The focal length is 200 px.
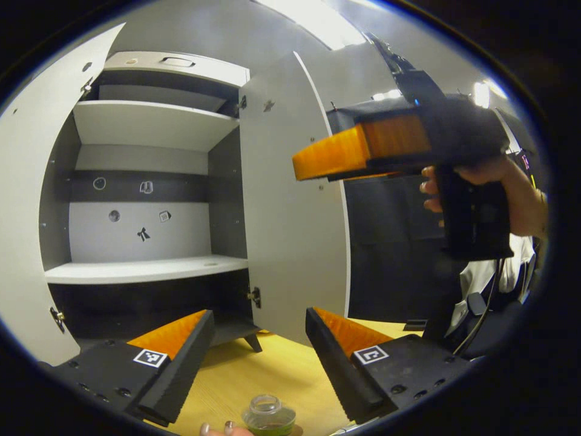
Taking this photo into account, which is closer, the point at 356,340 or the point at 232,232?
the point at 356,340

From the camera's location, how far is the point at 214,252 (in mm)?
651

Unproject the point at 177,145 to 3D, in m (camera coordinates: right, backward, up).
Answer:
(-0.396, -0.568, 0.307)

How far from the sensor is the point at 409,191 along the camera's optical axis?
962mm

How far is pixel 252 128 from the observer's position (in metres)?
0.434

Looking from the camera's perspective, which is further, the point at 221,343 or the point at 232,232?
the point at 232,232

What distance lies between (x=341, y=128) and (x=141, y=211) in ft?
3.885

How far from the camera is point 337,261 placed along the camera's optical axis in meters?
0.292

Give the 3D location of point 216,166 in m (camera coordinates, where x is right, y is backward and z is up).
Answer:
(-0.256, -0.624, 0.208)

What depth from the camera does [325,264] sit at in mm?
306

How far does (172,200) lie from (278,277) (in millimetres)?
473

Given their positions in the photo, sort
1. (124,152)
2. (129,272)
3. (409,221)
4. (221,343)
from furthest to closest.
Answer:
(409,221), (124,152), (221,343), (129,272)

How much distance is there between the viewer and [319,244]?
314 mm

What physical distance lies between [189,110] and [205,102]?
218 mm

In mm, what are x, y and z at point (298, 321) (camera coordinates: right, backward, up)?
(24, -344, -239)

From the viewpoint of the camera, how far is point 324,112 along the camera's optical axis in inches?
11.55

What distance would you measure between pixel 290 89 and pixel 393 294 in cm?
122.0

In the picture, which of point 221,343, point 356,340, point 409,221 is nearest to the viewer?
point 356,340

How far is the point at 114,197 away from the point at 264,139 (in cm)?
51.3

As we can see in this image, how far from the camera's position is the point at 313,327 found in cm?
12.1

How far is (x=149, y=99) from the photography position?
420mm

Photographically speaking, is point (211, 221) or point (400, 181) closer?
point (211, 221)

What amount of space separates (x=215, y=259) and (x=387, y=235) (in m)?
0.922
